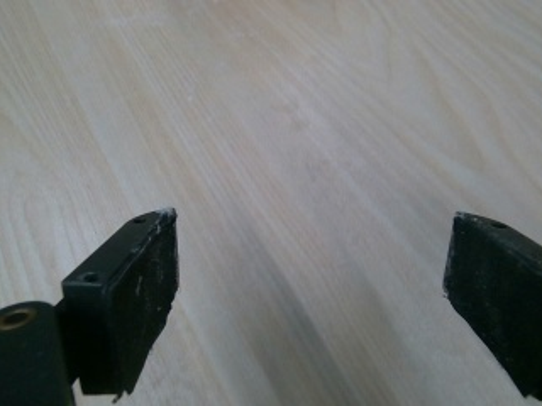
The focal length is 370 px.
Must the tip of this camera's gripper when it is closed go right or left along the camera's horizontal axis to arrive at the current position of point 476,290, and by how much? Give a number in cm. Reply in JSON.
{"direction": "right", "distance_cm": 3.7}

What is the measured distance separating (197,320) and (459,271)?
0.304ft

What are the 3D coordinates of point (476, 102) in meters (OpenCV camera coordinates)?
(0.095, -0.046, 0.167)

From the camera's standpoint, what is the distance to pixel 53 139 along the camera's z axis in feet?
0.559

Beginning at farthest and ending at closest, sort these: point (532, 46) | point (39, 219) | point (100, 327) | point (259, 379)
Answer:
point (532, 46) > point (39, 219) > point (259, 379) > point (100, 327)

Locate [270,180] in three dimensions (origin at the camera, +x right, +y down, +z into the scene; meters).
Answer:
(0.000, -0.010, 0.157)

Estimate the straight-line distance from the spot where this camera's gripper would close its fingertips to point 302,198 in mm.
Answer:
42

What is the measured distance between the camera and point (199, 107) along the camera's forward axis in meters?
0.173

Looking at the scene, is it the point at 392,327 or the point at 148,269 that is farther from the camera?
the point at 392,327

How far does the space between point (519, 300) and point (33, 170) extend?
184 mm

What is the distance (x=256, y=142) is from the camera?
16.4 cm

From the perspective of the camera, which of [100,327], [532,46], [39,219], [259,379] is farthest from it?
[532,46]

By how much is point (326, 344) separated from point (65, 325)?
9.4 centimetres

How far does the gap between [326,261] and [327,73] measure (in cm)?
9.1

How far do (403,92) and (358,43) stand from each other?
0.035 meters

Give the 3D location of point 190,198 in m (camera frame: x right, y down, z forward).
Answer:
(-0.034, -0.002, 0.156)

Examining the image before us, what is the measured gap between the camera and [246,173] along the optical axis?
159mm

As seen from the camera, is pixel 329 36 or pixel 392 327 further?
pixel 329 36

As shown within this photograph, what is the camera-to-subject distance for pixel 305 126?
0.166 meters

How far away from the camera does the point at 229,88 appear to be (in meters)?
0.176

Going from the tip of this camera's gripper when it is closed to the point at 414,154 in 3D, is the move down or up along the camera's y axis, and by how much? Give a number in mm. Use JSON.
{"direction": "up", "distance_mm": 27}

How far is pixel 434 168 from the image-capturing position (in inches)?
6.16

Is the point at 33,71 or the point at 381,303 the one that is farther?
the point at 33,71

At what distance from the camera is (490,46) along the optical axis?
0.178m

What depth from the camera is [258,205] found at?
6.04 inches

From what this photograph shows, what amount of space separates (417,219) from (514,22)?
12.0cm

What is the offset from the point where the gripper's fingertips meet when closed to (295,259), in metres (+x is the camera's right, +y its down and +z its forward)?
(-0.001, 0.016, 0.032)
